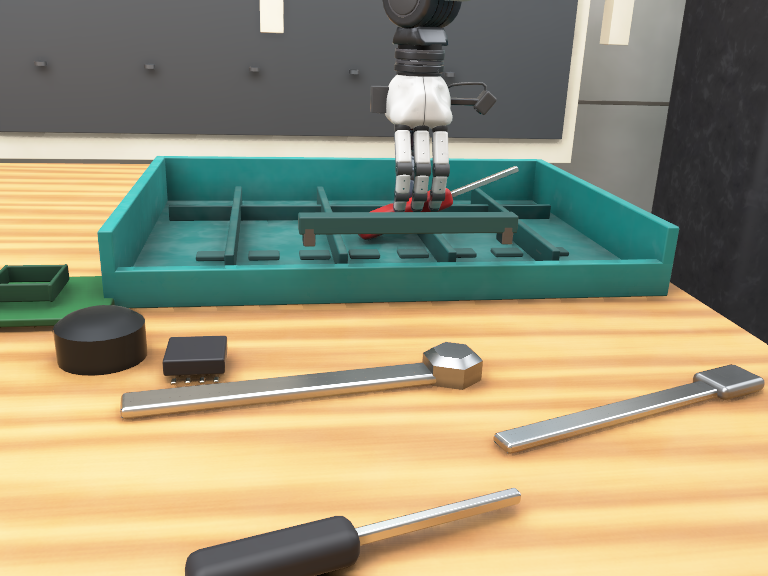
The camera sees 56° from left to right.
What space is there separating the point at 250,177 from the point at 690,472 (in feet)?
2.594

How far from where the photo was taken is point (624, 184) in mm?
2414

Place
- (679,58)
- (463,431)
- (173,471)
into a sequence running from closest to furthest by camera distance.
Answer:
(173,471), (463,431), (679,58)

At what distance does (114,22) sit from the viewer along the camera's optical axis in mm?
1524

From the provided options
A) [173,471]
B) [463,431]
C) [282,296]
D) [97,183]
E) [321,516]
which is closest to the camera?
[321,516]

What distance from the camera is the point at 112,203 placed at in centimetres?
112.6

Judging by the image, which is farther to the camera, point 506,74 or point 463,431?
point 506,74

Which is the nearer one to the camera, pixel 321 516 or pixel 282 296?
pixel 321 516

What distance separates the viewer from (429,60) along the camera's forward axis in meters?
0.849

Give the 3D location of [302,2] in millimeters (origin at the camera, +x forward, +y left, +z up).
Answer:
(1568, 175, 614)

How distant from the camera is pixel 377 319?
72.0 cm

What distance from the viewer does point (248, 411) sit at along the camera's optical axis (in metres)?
0.541

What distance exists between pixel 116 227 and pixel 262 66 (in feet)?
3.223

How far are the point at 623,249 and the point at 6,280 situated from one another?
68.5 cm

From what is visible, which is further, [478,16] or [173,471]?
[478,16]

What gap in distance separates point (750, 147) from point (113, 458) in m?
1.504

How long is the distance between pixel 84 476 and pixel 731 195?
1.548 metres

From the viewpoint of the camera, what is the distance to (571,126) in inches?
69.59

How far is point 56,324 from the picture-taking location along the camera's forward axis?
0.601 metres

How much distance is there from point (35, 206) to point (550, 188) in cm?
77.5

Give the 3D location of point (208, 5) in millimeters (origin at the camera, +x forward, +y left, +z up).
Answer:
(1541, 371, 597)

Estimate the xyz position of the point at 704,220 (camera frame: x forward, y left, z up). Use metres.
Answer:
(1.727, -0.760, 0.160)

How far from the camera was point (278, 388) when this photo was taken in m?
0.556
